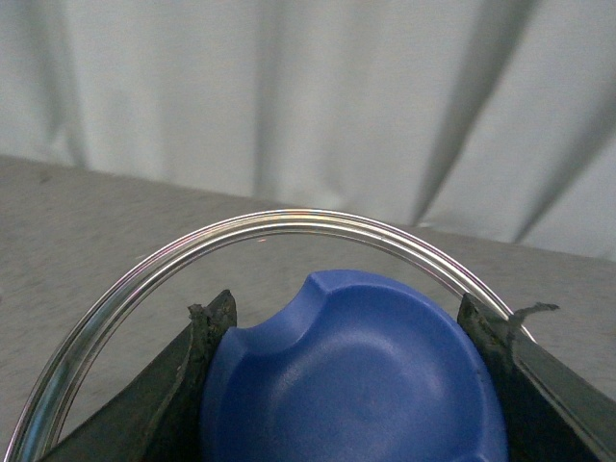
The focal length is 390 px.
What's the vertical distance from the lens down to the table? Roughly 11in.
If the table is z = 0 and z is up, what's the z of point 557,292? Roughly 0in.
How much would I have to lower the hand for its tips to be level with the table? Roughly 8in.
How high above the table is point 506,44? Roughly 8in.
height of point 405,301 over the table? Roughly 9in.
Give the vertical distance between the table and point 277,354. Roughly 8in.
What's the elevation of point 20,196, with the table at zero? Roughly 0in.
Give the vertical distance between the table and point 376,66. Roughly 7in.
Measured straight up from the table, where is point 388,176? Roughly 3in.
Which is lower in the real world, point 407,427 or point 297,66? Point 297,66.
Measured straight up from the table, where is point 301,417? Roughly 8in.
